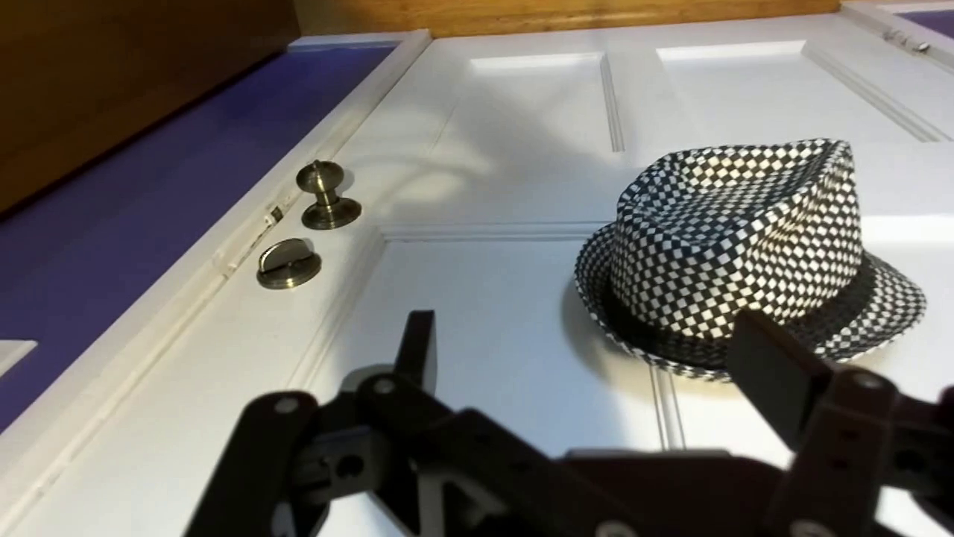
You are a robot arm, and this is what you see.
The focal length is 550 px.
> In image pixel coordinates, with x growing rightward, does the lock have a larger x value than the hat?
No
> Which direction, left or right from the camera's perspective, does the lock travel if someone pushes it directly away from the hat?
Left
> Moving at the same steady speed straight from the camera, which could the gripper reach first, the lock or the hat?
The hat
